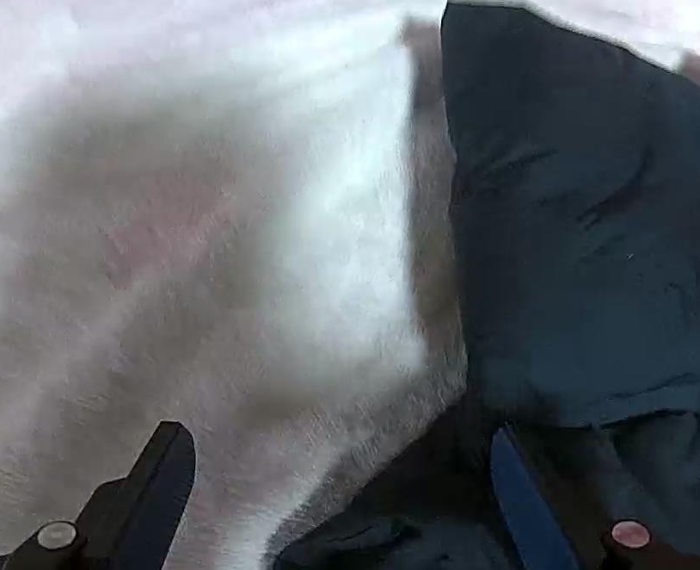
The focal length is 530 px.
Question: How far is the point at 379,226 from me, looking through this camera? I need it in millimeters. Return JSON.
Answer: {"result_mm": 164}

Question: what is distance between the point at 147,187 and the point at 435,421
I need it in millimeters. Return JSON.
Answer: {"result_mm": 111}

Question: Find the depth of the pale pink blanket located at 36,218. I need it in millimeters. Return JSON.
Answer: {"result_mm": 141}

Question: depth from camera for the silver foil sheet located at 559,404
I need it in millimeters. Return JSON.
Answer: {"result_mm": null}

